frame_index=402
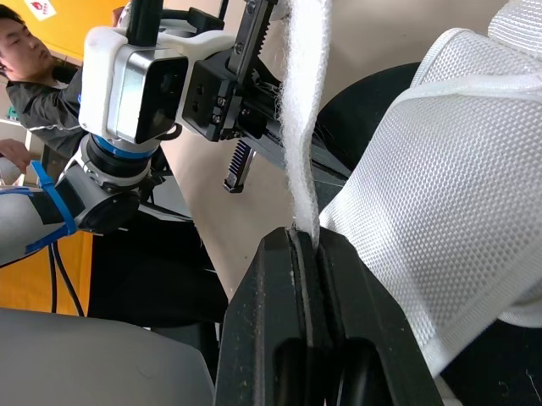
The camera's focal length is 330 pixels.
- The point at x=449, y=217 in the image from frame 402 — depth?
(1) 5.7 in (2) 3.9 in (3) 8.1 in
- (2) 3.9 in
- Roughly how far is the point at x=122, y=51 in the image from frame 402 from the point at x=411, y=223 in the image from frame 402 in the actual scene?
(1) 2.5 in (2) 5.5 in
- (2) 5.5 in
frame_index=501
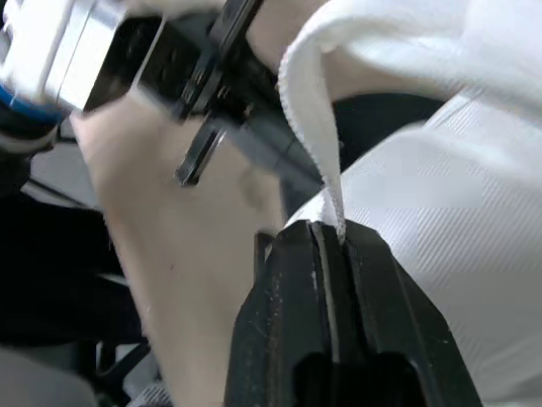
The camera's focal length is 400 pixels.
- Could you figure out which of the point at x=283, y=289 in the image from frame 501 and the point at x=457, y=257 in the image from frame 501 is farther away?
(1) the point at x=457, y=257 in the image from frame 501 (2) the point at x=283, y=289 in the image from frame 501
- (1) the point at x=457, y=257 in the image from frame 501
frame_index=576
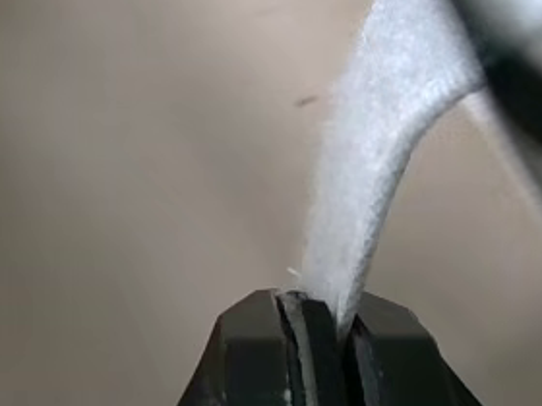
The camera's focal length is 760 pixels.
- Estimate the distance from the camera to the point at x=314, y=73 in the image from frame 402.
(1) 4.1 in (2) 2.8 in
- (2) 2.8 in
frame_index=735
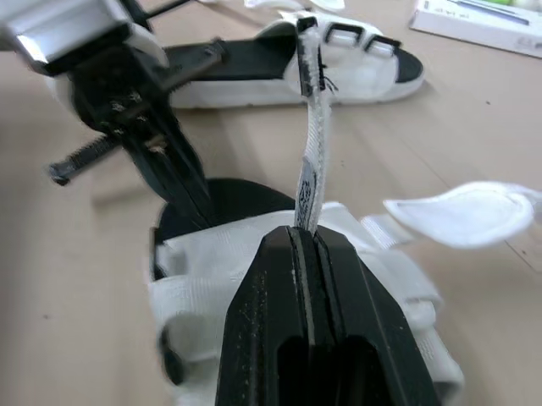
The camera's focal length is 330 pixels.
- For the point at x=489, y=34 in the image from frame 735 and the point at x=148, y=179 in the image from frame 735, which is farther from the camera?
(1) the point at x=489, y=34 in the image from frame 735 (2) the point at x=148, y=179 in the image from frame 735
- (1) the point at x=489, y=34 in the image from frame 735
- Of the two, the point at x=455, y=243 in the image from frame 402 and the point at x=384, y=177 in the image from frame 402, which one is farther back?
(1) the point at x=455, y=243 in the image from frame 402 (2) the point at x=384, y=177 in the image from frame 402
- (2) the point at x=384, y=177 in the image from frame 402
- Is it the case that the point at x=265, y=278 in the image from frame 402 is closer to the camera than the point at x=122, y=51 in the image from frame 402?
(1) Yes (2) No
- (1) Yes
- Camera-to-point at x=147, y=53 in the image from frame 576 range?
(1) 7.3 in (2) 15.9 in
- (1) 7.3 in
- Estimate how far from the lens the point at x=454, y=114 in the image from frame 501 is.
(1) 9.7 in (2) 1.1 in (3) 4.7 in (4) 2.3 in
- (3) 4.7 in
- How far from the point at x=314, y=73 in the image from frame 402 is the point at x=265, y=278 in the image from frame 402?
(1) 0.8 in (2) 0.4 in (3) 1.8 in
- (3) 1.8 in
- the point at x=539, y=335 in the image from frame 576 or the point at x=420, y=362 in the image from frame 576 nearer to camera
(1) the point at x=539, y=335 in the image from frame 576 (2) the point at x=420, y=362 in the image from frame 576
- (2) the point at x=420, y=362 in the image from frame 576
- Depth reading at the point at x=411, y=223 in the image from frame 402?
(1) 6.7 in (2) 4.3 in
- (2) 4.3 in
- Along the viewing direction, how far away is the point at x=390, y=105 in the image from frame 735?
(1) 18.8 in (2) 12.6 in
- (2) 12.6 in
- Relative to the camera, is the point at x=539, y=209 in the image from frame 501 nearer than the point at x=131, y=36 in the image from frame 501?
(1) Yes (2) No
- (1) Yes
